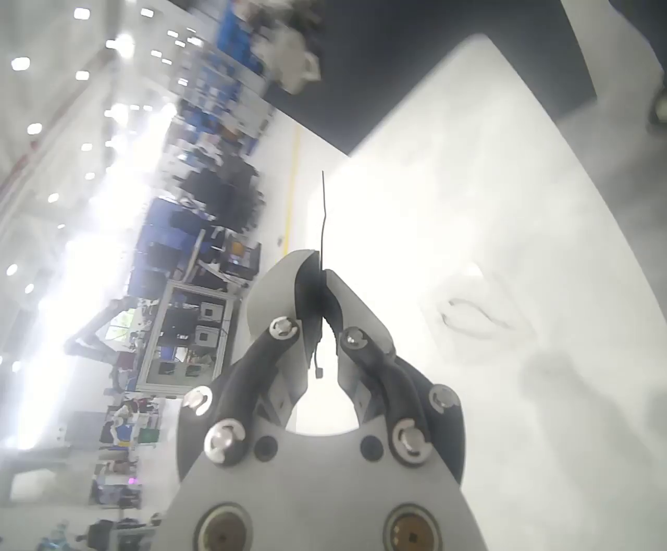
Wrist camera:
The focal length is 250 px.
[request] depth check: pixel [148, 95] beyond pixel [231, 350]?
(A) No
(B) Yes
[reply] B
[request] Depth reading at pixel [587, 404]?
(A) 0.2 feet
(B) 1.2 feet
(C) 0.4 feet
(D) 0.7 feet
[reply] D
[request] Which of pixel [116, 301] or pixel [335, 131] is the shorter distance from the camera?
(A) pixel [116, 301]
(B) pixel [335, 131]
[reply] B
[request] How far away does pixel [311, 430] sit from the point where this was shot?
(A) 2.7 feet
(B) 1.7 feet
(C) 4.3 feet
[reply] B
[request] Give the depth of pixel [225, 271] relative to the camera.
(A) 10.2 feet
(B) 21.8 feet
[reply] A
[request] how far is it pixel [335, 131] to pixel [148, 95]
(A) 23.5 feet
(B) 43.2 feet
[reply] A
